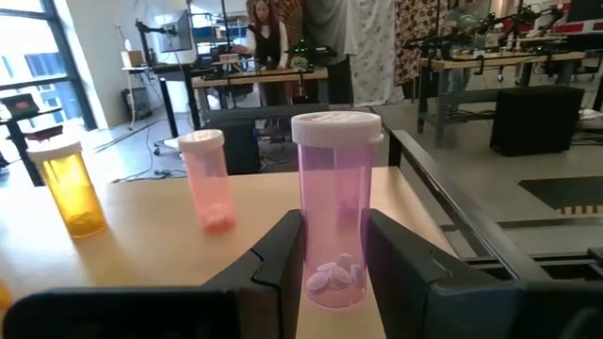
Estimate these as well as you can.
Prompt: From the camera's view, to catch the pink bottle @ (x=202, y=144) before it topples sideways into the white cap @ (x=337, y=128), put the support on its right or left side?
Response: Right.

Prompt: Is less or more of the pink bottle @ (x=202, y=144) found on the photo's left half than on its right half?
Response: More.

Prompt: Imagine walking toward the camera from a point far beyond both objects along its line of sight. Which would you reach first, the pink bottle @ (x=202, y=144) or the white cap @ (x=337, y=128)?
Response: The pink bottle.

